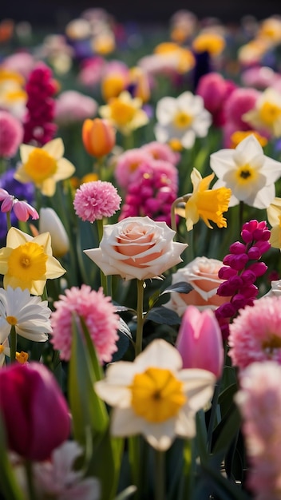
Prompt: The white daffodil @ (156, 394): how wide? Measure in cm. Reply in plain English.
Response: About 8.0 centimetres across.

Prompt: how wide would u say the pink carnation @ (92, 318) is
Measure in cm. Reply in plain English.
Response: About 5.9 centimetres across.

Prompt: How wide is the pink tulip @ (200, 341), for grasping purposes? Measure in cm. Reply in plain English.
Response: Roughly 3.5 centimetres.

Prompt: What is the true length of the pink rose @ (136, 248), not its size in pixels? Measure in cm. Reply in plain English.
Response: My estimate is 9.2 centimetres.

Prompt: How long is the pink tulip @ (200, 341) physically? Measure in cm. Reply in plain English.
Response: I make the pink tulip @ (200, 341) about 5.9 centimetres.

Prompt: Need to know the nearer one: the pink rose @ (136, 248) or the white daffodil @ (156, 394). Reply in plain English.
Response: The white daffodil is closer to the camera.

